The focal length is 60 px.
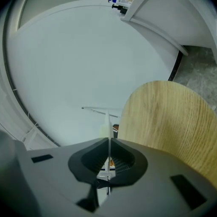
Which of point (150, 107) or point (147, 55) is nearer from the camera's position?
point (150, 107)

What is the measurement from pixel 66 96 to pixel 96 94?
15.88 inches

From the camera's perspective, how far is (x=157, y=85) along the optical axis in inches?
5.89

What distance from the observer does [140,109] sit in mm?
237

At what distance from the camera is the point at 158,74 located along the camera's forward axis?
1.778 feet

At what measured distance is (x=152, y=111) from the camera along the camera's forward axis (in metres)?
0.165

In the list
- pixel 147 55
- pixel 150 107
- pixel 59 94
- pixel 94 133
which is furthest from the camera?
pixel 94 133

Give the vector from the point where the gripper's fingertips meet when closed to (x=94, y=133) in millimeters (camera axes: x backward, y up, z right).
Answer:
(-1214, -483, -298)

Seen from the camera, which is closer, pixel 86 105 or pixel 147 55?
pixel 147 55

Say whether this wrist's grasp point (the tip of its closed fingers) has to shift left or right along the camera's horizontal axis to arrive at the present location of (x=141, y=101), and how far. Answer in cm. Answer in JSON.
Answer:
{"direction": "right", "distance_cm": 13.1}

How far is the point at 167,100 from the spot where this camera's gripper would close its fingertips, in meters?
0.154

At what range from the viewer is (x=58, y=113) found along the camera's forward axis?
36.86 inches

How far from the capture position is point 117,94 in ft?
2.356

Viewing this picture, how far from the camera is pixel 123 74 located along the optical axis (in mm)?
572

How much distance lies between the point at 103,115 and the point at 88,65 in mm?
687

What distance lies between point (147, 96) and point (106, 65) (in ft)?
1.672

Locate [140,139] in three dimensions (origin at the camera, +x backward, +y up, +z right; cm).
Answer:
(-20.2, -11.3, 11.4)

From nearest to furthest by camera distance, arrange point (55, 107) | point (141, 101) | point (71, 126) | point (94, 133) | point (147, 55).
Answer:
1. point (141, 101)
2. point (147, 55)
3. point (55, 107)
4. point (71, 126)
5. point (94, 133)

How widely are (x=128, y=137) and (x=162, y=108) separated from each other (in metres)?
0.234

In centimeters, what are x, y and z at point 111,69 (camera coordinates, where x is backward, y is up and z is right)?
(-54.6, 37.0, 2.7)

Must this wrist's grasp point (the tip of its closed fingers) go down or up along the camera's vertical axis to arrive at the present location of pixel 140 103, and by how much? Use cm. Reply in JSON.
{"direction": "up", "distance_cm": 6.9}

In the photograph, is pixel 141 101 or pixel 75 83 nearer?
pixel 141 101

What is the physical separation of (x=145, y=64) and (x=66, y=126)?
163.9 centimetres

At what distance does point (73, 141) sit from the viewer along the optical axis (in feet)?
5.744

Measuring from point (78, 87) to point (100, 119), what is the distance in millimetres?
575

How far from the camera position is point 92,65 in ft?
1.698

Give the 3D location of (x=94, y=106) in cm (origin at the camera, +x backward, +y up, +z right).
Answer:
(-84.2, 2.5, -18.3)
